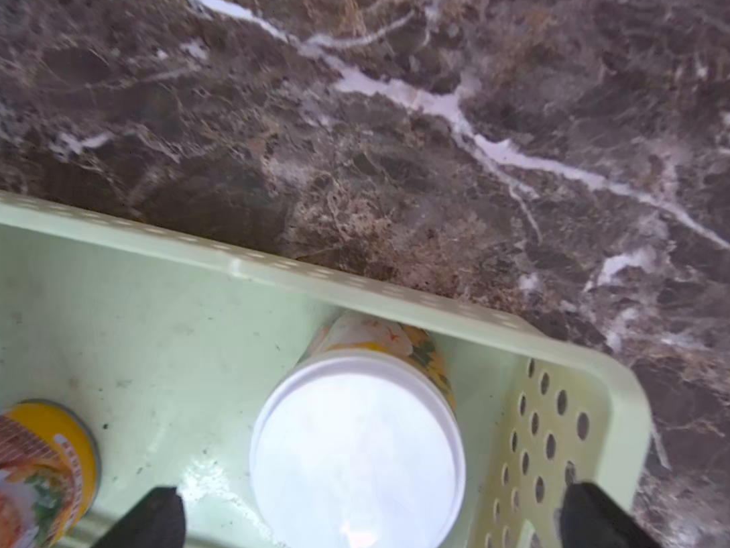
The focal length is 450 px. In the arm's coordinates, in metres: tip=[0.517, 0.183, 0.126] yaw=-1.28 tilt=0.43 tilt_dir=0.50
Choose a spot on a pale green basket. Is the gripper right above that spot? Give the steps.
Pale green basket: pixel (20, 298)
Spot straight below the gripper: (380, 436)
Gap right in the image ~ -0.186 m
Gap up in the image ~ 0.024 m
Image right, in the arm's axes = (cos(yaw), sin(yaw)) = (cos(-1.28), sin(-1.28)) = (0.287, -0.958)
Image up, in the arm's axes = (-sin(yaw), cos(yaw)) = (0.958, 0.287)
Move = gap right * image right + gap up * image up = -0.186 * (0.287, -0.958) + 0.024 * (0.958, 0.287) = (-0.030, 0.185) m
Target = tip + move = (0.517, 0.183) + (-0.030, 0.185) = (0.487, 0.368) m
Distance to move = sqrt((-0.030)**2 + 0.185**2) = 0.187 m
Lined up (within 0.02 m)? 0.187 >= 0.02, so no
